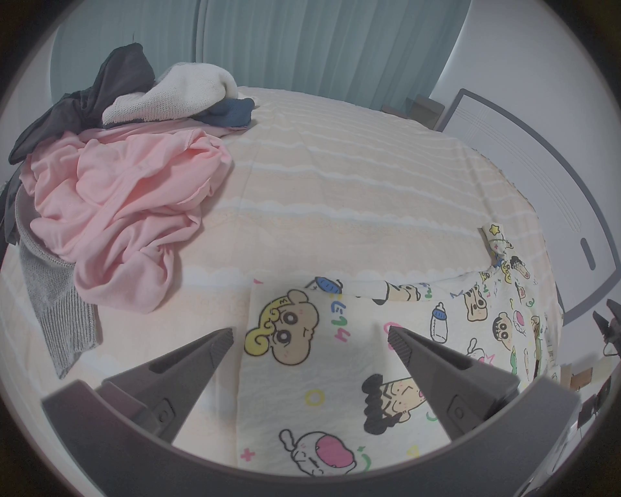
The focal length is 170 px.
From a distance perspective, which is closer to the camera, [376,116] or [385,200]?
[385,200]

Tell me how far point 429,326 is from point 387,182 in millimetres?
213

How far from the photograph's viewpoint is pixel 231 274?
0.11m

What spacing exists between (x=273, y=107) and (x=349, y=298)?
53.2cm

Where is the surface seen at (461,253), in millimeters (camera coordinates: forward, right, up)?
(174, 200, -6)

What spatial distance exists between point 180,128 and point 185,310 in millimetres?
213

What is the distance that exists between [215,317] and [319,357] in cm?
7.2

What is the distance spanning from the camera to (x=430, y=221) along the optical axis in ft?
0.68

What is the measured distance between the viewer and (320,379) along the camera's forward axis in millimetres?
85

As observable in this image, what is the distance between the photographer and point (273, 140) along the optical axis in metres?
0.25

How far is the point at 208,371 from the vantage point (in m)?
0.06

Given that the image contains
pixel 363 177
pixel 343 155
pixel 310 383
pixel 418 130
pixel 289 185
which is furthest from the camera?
pixel 418 130

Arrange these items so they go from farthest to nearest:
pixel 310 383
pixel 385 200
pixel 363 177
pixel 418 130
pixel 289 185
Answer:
1. pixel 418 130
2. pixel 363 177
3. pixel 385 200
4. pixel 289 185
5. pixel 310 383

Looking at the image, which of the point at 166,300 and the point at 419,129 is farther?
the point at 419,129

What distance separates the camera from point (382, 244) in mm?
151

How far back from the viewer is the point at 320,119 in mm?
382

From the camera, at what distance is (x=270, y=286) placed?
0.11 metres

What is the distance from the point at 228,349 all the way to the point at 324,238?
108 millimetres

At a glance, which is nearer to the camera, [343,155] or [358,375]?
[358,375]

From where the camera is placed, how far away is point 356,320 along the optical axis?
0.361ft

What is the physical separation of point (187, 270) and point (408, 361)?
15.4cm

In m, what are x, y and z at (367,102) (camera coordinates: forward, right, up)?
(1.011, 0.450, 1.151)

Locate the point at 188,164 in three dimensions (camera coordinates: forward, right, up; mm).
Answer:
(120, -110, 76)
